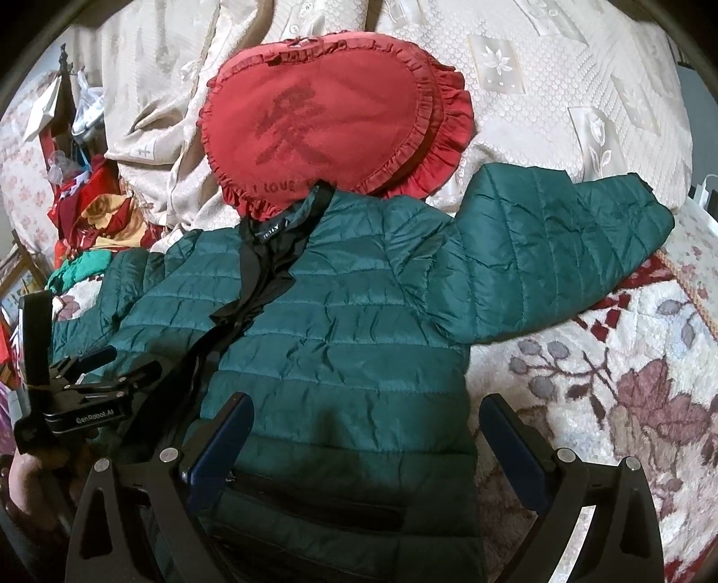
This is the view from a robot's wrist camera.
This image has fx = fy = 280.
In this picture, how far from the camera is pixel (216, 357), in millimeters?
It's about 228 mm away.
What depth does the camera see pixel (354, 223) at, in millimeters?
Roughly 338 mm.
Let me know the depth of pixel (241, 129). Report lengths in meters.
Maybe 0.319 m.
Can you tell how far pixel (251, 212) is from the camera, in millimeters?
I'd say 424 mm.
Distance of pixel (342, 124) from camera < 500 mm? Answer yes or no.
yes
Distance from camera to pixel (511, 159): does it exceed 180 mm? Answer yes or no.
yes
